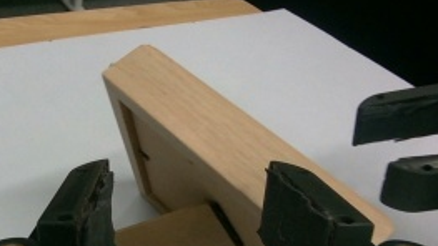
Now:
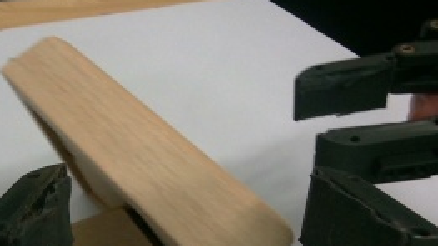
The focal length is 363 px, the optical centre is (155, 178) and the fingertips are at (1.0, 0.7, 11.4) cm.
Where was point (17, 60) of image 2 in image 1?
[116, 65]
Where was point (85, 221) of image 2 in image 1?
[168, 216]
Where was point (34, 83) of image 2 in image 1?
[135, 86]
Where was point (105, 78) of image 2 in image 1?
[201, 83]
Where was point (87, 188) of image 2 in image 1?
[146, 190]
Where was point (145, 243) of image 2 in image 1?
[224, 237]
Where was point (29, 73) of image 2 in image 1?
[129, 77]
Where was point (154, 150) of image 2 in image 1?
[255, 147]
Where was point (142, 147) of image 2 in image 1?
[244, 144]
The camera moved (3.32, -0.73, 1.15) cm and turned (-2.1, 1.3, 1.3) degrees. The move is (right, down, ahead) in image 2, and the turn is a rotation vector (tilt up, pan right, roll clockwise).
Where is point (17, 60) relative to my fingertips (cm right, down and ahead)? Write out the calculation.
Match in image 1: (116, 65)
Lens distortion: small
Without the rotation = (116, 65) rotated by (2.1, -1.3, -1.3) degrees = (104, 51)
Disparity in x = 104 − 17 = 87 px
Pixels from centre = 104 − 155 = -51 px
Depth = (focal length × move right − pixels from centre × move ahead) / disparity = (363 × 3.32 − (-51) × 1.15) / 87 = (1205.16 − (-58.65)) / 87 = 1263.81 / 87 = 14.5 cm
Right of the camera = (x − centre x) × depth / focal length = (17 − 155) × 14.5 / 363 = -5.5 cm
Down from the camera = (y − centre y) × depth / focal length = (60 − 178) × 14.5 / 363 = -4.7 cm
Offset = (right, down, depth) − fingertips = (-5.5, -4.7, 14.5) − (1.0, 0.7, 11.4) = (-6.5, -5.4, 3.1) cm
Would closing now pinch that exact spot? no
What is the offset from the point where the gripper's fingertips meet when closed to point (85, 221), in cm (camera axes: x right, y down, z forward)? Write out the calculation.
Match in image 1: (168, 216)
Lens distortion: small
Without the rotation = (168, 216) rotated by (2.1, -1.3, -1.3) degrees = (160, 202)
Disparity in x = 160 − 85 = 75 px
Pixels from centre = 160 − 155 = 5 px
Depth = (focal length × move right − pixels from centre × move ahead) / disparity = (363 × 3.32 − 5 × 1.15) / 75 = (1205.16 − 5.75) / 75 = 1199.41 / 75 = 16.0 cm
Right of the camera = (x − centre x) × depth / focal length = (85 − 155) × 16.0 / 363 = -3.1 cm
Down from the camera = (y − centre y) × depth / focal length = (221 − 178) × 16.0 / 363 = 1.9 cm
Offset = (right, down, depth) − fingertips = (-3.1, 1.9, 16.0) − (1.0, 0.7, 11.4) = (-4.1, 1.2, 4.6) cm
Would closing now pinch that exact spot? no
